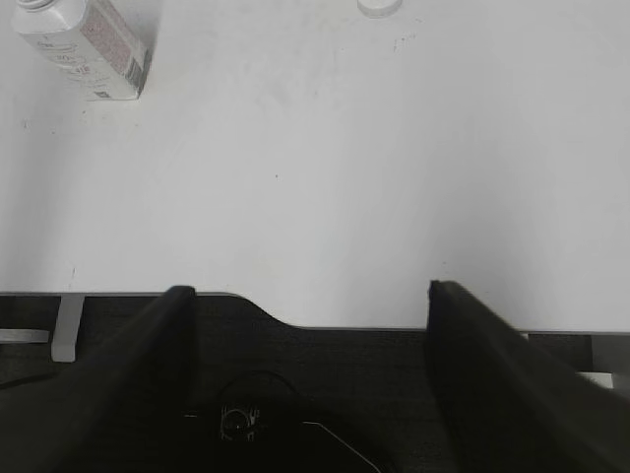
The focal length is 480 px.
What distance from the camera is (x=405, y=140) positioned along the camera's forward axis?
371 millimetres

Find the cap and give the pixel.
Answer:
(379, 7)

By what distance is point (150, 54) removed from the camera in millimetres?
447

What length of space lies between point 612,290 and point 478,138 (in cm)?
13.5

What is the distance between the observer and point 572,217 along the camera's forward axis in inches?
12.95

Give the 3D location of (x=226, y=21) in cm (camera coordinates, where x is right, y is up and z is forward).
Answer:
(-8.2, 18.0, 44.3)

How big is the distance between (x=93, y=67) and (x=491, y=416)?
0.399 m

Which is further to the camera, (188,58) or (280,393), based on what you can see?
(280,393)

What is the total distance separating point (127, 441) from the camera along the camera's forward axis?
8.1 centimetres

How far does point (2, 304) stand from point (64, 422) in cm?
138.9

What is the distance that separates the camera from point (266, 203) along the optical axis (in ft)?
1.226

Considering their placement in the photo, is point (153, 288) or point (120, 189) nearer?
point (153, 288)

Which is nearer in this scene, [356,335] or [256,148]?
[256,148]

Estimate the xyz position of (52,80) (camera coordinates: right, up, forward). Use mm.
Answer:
(-248, 130, 457)

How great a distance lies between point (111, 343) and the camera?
0.090 m

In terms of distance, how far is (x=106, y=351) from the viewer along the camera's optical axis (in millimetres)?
87

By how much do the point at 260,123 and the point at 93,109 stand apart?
0.523 feet

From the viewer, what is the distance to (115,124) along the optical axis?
1.398 feet
